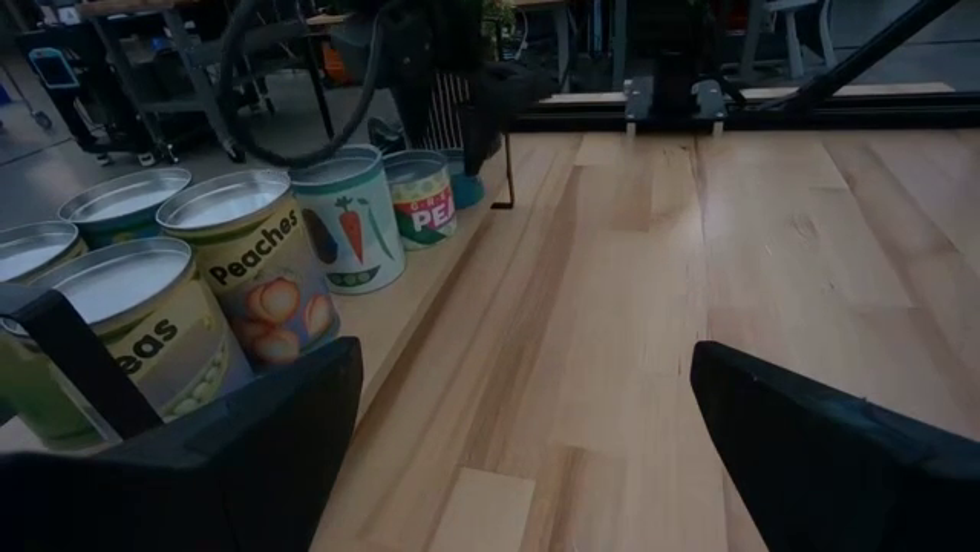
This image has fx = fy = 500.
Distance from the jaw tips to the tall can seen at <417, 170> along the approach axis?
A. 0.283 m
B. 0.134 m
A
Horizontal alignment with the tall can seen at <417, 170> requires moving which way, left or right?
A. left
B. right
A
